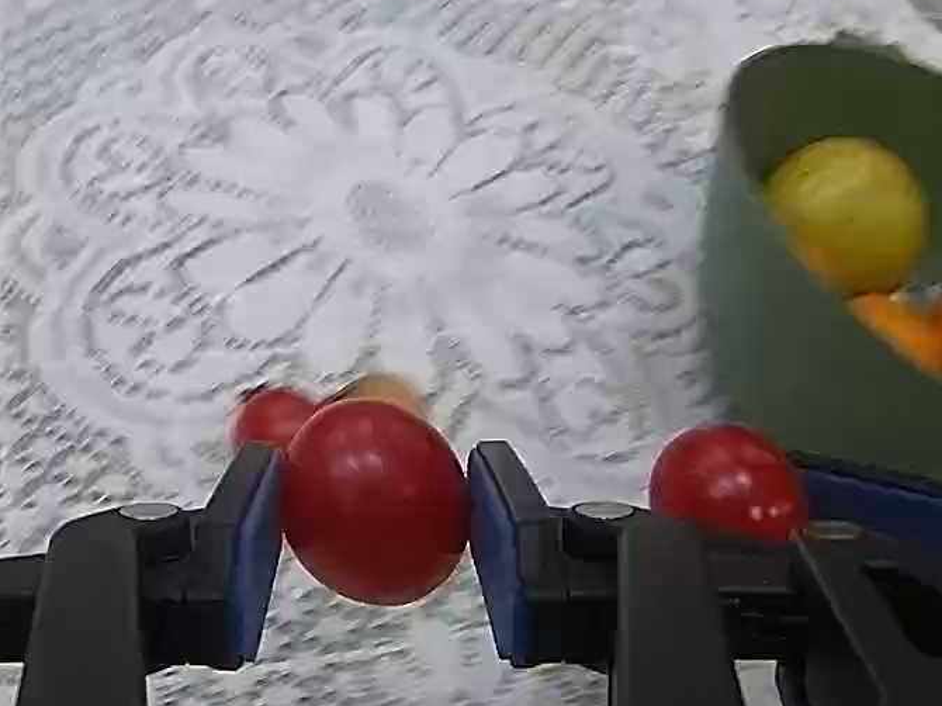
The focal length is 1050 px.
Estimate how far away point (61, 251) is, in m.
0.318
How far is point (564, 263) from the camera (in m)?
0.363
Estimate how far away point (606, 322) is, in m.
0.343
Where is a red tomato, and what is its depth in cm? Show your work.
Position in the image: (376, 501)
Endpoints: (375, 398), (375, 605)
Apparent size = 605 − 398 = 207 px
True size ≈ 3.0 cm
Depth = focal length × true size / apparent size = 1050 × 3.0 / 207 = 15.2 cm
